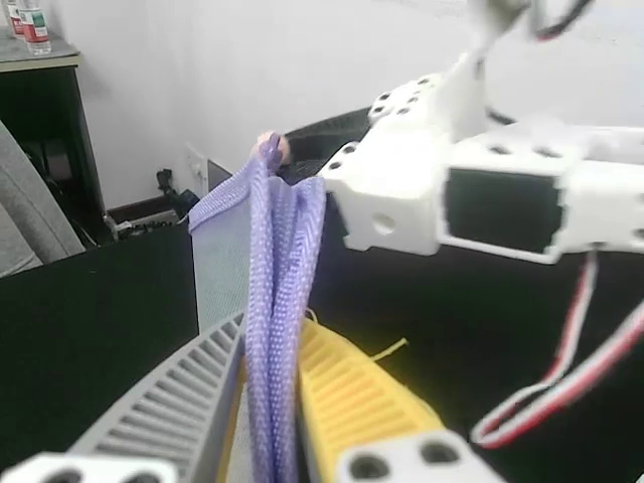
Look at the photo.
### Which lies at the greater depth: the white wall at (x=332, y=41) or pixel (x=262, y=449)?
the white wall at (x=332, y=41)

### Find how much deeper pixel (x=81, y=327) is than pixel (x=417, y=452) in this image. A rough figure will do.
37cm

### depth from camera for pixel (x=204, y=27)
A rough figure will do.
129cm

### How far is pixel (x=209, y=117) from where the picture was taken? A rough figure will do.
144cm

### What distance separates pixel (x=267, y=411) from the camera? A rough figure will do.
10cm

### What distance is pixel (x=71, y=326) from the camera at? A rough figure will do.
44cm

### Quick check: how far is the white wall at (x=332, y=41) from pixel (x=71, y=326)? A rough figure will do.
72cm

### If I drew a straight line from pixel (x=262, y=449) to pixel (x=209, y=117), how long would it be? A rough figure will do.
145cm

